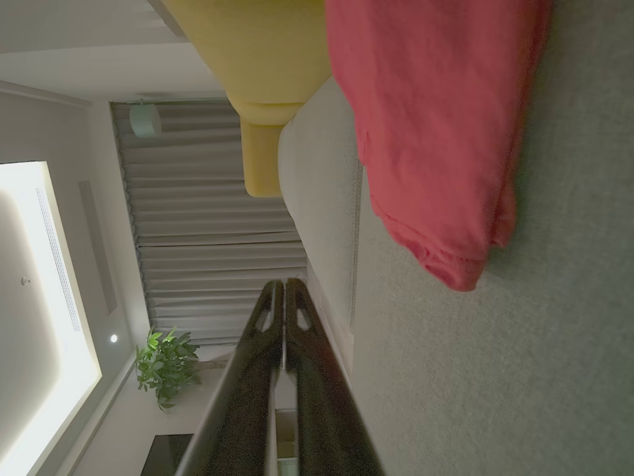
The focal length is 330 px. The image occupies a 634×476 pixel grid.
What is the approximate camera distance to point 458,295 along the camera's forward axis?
0.640 ft

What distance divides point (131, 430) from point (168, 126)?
3.086 meters

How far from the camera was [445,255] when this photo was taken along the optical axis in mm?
164

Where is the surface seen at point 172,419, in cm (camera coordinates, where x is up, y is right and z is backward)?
(-176.9, -140.8, -289.9)

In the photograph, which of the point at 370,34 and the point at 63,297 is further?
the point at 63,297

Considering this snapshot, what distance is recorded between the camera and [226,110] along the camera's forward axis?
3475 mm

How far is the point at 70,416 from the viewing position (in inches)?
96.52

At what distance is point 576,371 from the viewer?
12.9 centimetres

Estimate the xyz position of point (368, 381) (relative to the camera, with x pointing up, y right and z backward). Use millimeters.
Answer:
(-163, 58, -364)

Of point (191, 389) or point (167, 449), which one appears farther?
point (191, 389)

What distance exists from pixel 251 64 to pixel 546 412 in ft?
2.749

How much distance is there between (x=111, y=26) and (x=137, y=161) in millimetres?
2197

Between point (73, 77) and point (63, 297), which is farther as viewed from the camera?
point (63, 297)

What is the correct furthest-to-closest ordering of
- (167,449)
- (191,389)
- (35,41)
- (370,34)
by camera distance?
(191,389) > (167,449) > (35,41) > (370,34)

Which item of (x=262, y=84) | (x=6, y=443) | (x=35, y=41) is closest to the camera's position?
(x=262, y=84)

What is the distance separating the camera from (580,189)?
129 millimetres

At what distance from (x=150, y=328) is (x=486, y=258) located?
14.719 feet

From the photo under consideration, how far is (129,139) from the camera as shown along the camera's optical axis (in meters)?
3.387

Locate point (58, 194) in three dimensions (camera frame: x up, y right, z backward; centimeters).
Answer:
(40.5, -234.7, -273.0)

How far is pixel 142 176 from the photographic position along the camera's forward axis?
3.499 metres

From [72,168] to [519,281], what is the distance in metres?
3.822

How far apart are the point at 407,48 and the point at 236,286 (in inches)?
157.57

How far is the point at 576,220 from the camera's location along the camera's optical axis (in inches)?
5.11
